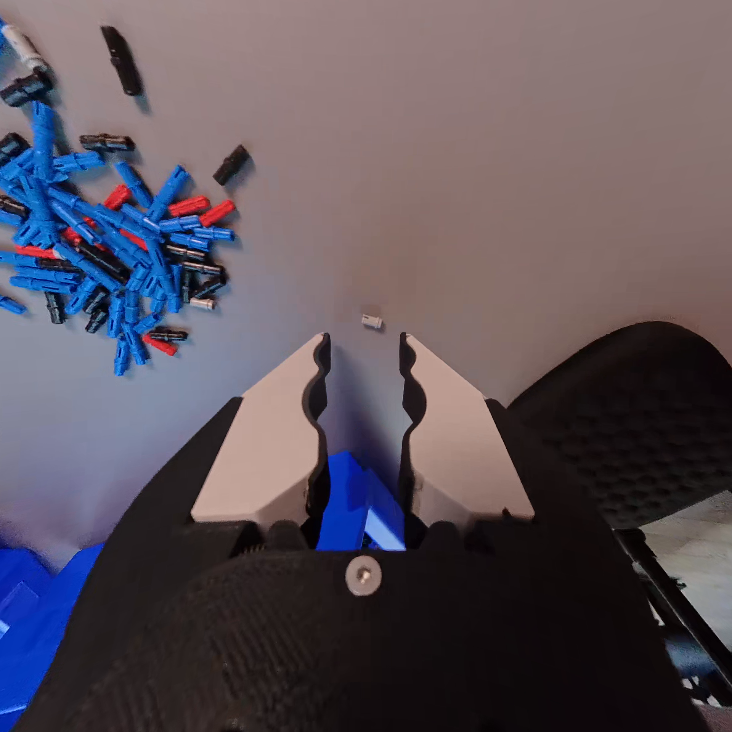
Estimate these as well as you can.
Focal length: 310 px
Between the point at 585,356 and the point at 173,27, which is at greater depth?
The point at 585,356
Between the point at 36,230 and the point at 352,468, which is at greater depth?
The point at 352,468
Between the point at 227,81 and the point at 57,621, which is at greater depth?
The point at 57,621
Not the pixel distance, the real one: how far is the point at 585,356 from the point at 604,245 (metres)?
0.058m
